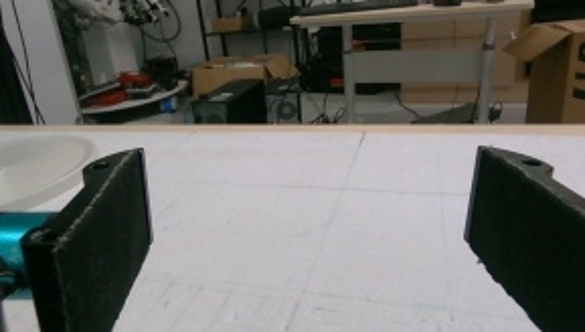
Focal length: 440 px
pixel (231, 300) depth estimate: 0.24 meters
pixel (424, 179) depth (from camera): 0.36 meters
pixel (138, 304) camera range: 0.24 meters
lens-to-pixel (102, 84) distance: 2.85 meters
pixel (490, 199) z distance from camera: 0.10 meters
